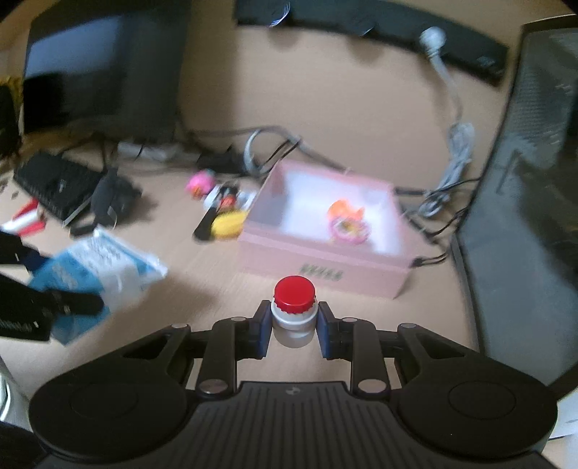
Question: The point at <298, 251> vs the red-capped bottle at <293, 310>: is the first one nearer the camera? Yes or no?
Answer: No

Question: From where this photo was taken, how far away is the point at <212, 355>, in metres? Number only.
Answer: 0.071

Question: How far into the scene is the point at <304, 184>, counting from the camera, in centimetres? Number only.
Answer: 45.4

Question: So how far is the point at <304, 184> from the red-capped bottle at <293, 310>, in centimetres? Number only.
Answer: 36.6

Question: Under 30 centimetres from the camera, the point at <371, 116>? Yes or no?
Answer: No

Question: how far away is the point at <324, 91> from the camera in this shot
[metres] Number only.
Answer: 0.433

